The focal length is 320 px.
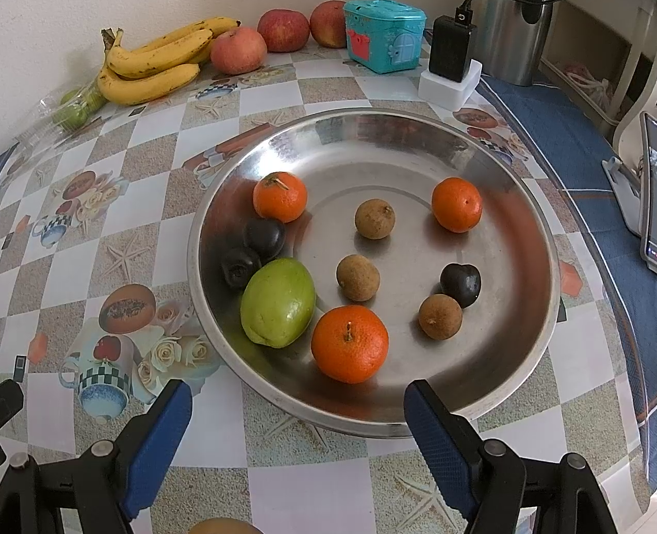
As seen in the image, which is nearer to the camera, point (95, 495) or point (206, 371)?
point (95, 495)

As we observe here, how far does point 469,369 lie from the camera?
16.3 cm

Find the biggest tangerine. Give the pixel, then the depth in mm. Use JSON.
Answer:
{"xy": [350, 343], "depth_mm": 146}

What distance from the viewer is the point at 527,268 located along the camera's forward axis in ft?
0.59

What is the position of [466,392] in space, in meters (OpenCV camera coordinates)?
(0.073, 0.062, 0.142)

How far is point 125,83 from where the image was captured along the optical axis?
1.046ft

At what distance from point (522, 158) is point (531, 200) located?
0.10 metres

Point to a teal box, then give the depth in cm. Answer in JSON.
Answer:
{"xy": [383, 35], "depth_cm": 28.3}

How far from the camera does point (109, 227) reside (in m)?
0.23

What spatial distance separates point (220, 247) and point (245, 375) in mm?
88

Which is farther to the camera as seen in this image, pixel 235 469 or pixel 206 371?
pixel 206 371

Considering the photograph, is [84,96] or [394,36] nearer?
[394,36]

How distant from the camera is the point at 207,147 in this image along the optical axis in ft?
0.89

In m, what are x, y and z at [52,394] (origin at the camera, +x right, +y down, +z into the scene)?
(-0.209, 0.092, 0.157)

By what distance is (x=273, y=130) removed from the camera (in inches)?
8.87

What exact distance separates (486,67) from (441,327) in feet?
1.33

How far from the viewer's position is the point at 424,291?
0.632 ft

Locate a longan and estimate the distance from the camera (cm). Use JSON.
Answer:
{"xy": [440, 317], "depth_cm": 16.2}

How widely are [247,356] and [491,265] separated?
6.59 inches

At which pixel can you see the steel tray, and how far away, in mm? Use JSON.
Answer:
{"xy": [529, 234], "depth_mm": 185}

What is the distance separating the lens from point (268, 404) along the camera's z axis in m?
0.16
